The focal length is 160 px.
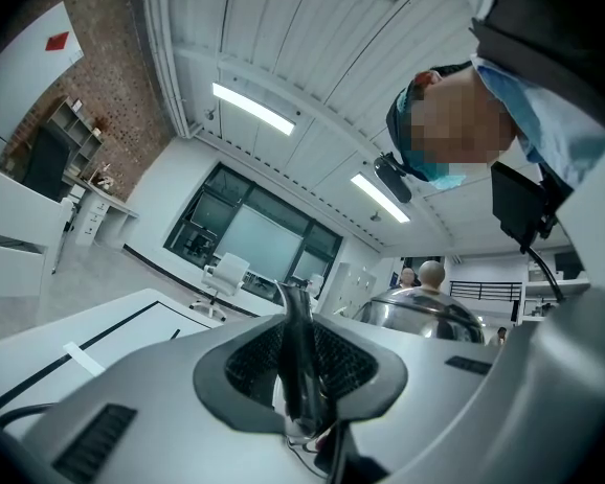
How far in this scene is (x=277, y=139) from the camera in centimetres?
235.4

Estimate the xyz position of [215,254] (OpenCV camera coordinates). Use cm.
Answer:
(-177.9, 26.8, 296.4)

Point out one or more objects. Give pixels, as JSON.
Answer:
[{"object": "steel lid", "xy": [423, 318]}, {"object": "spout", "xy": [296, 353]}]

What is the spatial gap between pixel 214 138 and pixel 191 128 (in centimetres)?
54.9

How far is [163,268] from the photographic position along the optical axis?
2361 millimetres

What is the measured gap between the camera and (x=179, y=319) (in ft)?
0.914

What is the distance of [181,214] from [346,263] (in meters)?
3.691

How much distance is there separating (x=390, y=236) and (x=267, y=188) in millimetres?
3270

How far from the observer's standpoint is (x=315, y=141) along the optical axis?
212.3 cm

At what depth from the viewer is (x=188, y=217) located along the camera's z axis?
2.829 meters

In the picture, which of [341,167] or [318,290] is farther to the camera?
[318,290]

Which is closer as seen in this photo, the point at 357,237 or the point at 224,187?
the point at 224,187

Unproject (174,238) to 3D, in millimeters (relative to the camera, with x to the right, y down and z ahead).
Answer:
(-2581, -44, 2648)

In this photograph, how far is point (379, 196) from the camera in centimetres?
210.0

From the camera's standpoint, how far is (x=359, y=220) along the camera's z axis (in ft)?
12.177

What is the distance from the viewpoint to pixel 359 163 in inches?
85.69

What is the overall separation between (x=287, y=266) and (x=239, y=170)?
2462mm
